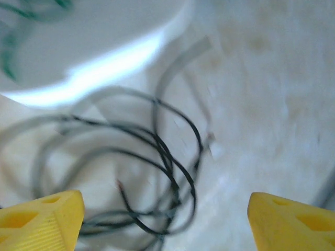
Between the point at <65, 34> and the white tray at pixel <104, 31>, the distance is 3.3 centimetres.
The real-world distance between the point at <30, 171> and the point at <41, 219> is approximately 10.1 centimetres.
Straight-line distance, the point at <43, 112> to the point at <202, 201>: 14.7 centimetres.
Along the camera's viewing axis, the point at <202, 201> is 17.2 centimetres out.
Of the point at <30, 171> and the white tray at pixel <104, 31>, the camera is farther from the white tray at pixel <104, 31>.
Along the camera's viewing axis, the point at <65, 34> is 17.4 centimetres out.
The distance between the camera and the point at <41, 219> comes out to 6.6 centimetres.
